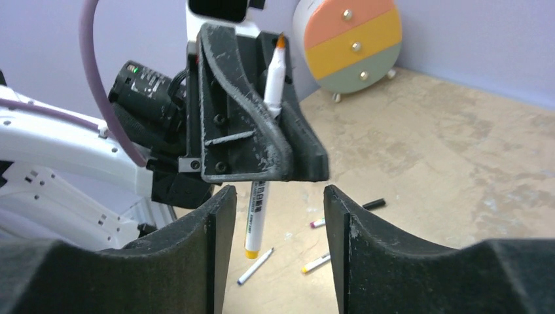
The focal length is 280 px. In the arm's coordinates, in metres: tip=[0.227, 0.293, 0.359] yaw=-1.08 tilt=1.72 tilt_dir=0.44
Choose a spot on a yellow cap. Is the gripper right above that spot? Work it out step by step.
Yellow cap: at (253, 254)
Going straight down, the gripper lands at: (279, 190)
Error right in the image ≈ -0.036 m
Error up in the image ≈ -0.006 m
Image right, in the arm's axes = (cos(yaw), sin(yaw)) = (cos(-1.08), sin(-1.08)) = (0.471, -0.882)
Image up, in the arm's axes = (-sin(yaw), cos(yaw)) = (0.882, 0.471)
Move = error right × image right + error up × image up = -0.036 × (0.471, -0.882) + (-0.006) × (0.882, 0.471) = (-0.022, 0.029) m
Goal = tip + move = (0.227, 0.293) + (-0.022, 0.029) = (0.205, 0.322) m
Distance to move = √((-0.022)² + 0.029²) = 0.036 m
Lined up (within 0.02 m)? 0.036 ≥ 0.02, so no
